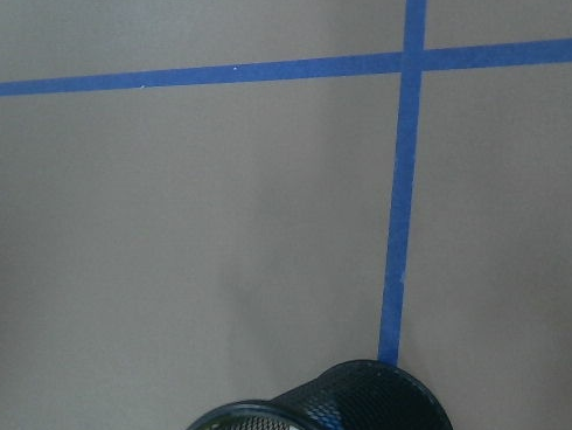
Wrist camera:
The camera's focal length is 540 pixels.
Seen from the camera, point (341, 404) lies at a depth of 19 cm.
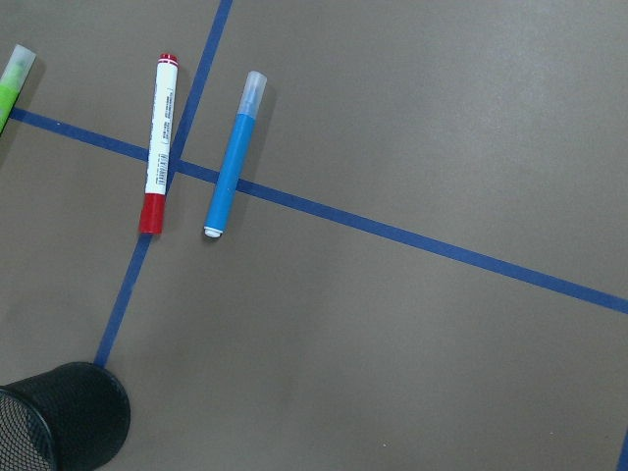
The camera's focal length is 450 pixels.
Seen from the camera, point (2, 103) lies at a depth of 37 cm.
